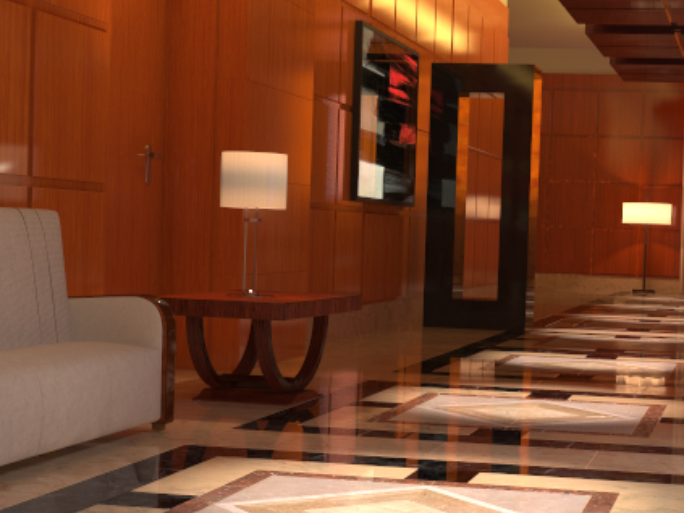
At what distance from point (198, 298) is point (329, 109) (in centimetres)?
416

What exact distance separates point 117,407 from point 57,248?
854mm

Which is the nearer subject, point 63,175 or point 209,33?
point 63,175

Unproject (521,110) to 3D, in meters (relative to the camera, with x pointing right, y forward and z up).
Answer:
(1.67, 13.31, 1.36)

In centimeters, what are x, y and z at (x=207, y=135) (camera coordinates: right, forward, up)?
(-81, 896, 74)

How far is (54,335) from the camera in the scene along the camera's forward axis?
6.14m

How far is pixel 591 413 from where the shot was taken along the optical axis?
724 cm

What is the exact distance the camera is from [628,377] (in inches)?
360

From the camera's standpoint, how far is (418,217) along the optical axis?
14.0 m

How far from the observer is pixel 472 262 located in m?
16.7

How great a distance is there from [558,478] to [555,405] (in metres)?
2.31

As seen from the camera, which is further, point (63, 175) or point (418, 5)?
point (418, 5)

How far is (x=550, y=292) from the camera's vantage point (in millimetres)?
22920

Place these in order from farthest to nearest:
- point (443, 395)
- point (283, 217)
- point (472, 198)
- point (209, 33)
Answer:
point (472, 198)
point (283, 217)
point (209, 33)
point (443, 395)

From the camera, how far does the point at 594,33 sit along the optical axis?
54.2 feet

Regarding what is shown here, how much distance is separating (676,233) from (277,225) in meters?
15.9

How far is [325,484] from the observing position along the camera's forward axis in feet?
16.7

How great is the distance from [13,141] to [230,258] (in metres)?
2.55

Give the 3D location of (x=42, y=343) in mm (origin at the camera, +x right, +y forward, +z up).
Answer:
(-1207, 6046, -358)

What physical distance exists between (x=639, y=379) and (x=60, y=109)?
13.4ft

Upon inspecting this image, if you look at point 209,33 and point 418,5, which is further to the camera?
point 418,5

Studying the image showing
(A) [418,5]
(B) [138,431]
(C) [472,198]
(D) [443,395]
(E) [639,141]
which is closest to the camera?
(B) [138,431]

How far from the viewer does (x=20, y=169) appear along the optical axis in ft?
21.8
